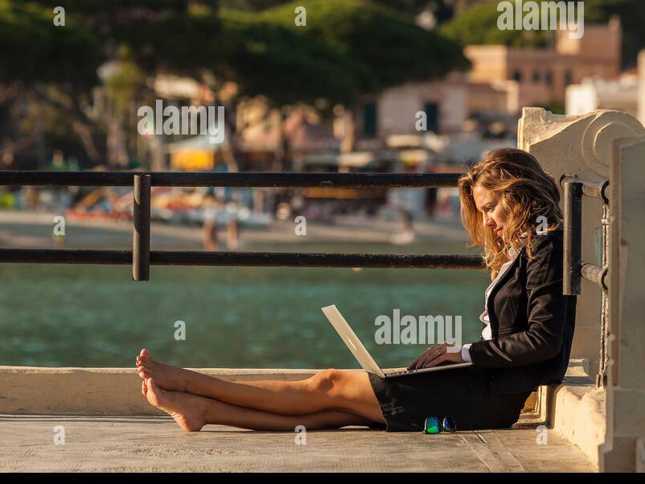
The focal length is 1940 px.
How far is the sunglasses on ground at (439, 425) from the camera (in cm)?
628.5
